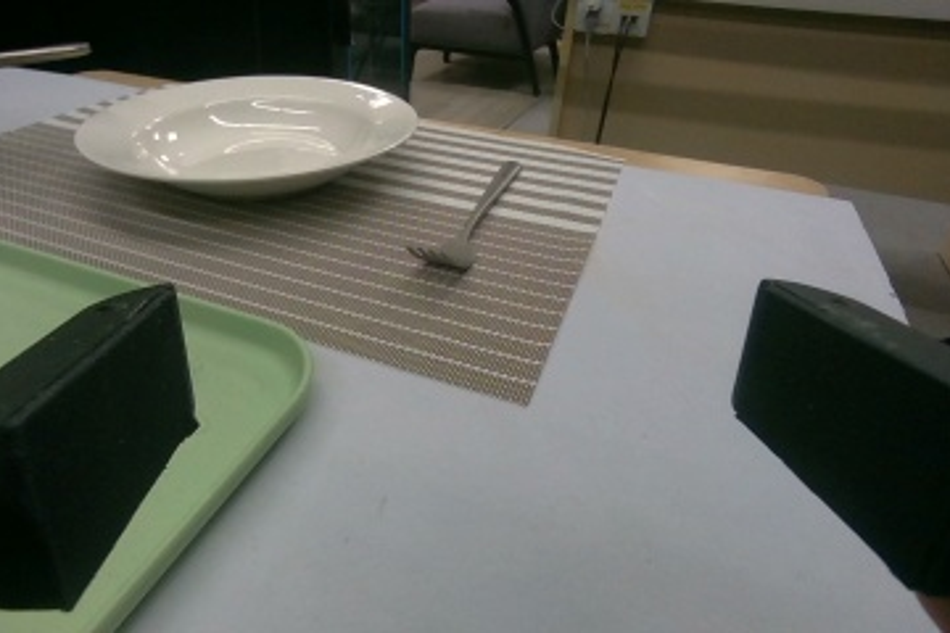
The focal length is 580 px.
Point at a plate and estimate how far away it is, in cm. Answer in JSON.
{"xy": [241, 138], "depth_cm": 42.3}
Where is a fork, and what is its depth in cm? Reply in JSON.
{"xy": [455, 257], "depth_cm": 29.7}
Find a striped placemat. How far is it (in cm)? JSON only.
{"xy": [299, 259], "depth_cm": 29.7}
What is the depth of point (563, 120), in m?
1.539
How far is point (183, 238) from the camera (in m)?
0.312
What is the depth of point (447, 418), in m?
0.209
